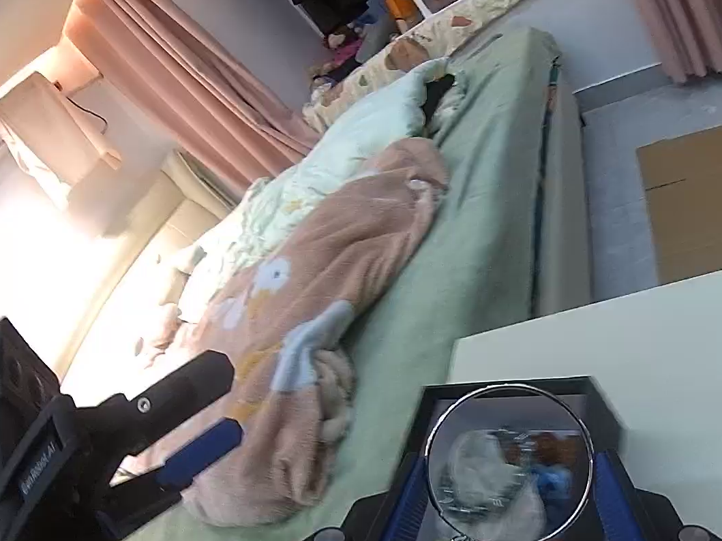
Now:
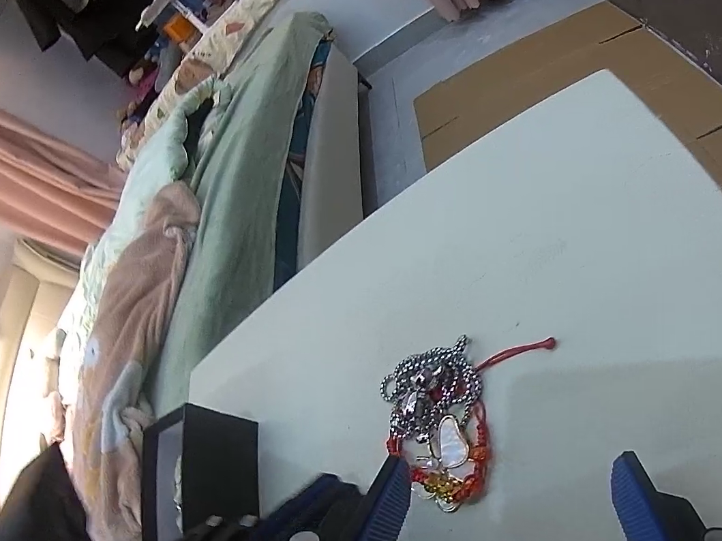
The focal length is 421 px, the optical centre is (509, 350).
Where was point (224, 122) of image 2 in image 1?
[467, 103]
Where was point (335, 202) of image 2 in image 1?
[572, 224]
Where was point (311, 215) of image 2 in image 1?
[557, 227]
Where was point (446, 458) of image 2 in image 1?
out of view
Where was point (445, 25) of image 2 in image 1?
[667, 85]
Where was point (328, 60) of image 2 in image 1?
[558, 83]
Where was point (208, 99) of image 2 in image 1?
[448, 76]
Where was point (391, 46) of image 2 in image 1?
[611, 90]
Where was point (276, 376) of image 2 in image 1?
[667, 381]
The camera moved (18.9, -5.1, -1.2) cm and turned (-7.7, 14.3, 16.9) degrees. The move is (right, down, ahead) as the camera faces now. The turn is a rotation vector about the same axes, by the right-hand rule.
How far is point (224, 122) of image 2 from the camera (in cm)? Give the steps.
Match in image 1: (467, 103)
Lens distortion: too large to triangulate
Estimated depth ≈ 65.7 cm
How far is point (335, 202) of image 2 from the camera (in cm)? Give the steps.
Match in image 1: (572, 224)
Lens distortion: too large to triangulate
Estimated depth ≈ 76.1 cm
